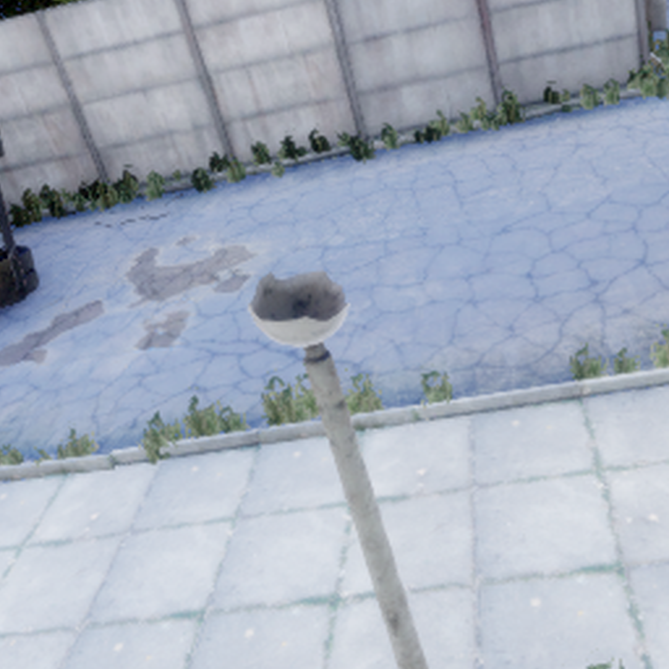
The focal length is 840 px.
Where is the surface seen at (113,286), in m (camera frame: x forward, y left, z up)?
(12.80, 3.30, 0.77)

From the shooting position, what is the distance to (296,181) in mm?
15151

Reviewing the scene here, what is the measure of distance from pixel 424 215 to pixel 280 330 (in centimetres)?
986

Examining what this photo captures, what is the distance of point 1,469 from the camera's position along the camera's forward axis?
8635 mm

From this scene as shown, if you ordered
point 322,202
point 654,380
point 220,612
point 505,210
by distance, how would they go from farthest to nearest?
point 322,202 → point 505,210 → point 654,380 → point 220,612

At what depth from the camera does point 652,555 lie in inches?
222

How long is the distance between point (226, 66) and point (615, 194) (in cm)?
846

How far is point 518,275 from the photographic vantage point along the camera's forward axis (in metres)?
9.68

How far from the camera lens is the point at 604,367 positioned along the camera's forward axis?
7419mm

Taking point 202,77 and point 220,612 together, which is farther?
point 202,77

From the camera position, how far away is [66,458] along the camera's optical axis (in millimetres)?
8478

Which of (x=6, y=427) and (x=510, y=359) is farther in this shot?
(x=6, y=427)

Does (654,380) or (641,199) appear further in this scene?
(641,199)

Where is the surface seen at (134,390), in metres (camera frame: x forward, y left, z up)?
(9.68, 2.24, -0.60)

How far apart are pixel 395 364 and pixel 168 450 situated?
241 centimetres

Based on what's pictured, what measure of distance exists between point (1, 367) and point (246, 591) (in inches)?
246

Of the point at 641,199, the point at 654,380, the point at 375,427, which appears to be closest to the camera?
the point at 654,380

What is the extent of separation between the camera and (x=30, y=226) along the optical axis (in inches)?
670

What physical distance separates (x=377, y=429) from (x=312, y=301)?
510 cm

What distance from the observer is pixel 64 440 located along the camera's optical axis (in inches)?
358

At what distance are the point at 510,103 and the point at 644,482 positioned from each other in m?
10.5

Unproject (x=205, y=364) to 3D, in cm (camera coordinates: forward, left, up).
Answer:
(979, 147, -32)

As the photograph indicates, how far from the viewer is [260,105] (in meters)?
16.4
